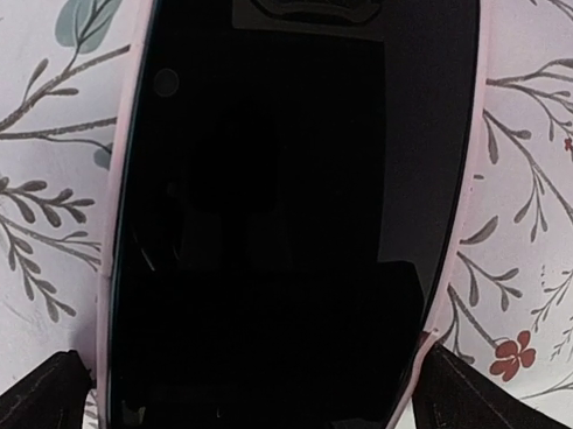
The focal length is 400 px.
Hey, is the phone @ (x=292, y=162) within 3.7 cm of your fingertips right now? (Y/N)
N.
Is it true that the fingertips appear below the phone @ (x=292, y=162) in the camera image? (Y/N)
Y.
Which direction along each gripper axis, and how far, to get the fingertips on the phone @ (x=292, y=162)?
Right 1.0 cm, then up 5.2 cm, then forward 1.8 cm.
